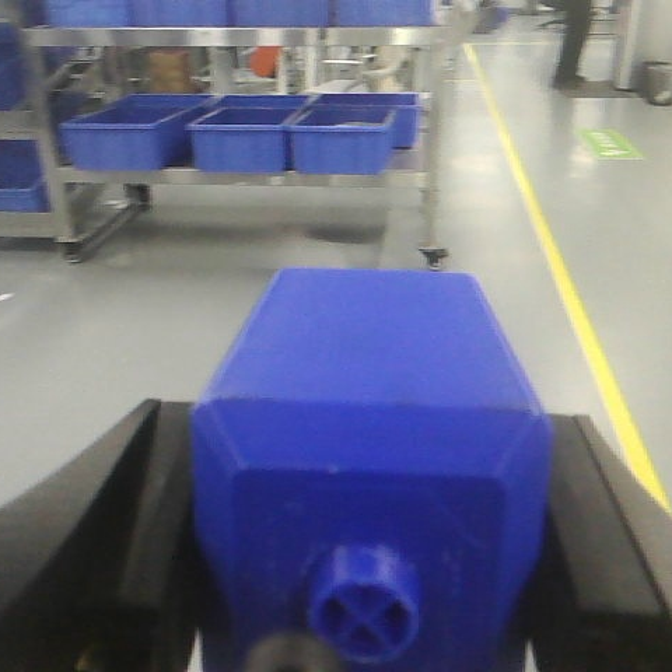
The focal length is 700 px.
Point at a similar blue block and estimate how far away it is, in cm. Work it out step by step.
Location: (370, 426)
Opposite edges: (193, 466), (547, 476)
Span in the image = sqrt((547 - 193)^2 + (476 - 466)^2) = 354 px
True span: about 4.2 cm
Distance from the camera = focal length * true span / span in the image = 700 * 4.2 / 354 = 8.3 cm
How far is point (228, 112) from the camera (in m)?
2.867
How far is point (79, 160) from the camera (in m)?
2.617
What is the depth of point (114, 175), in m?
2.624
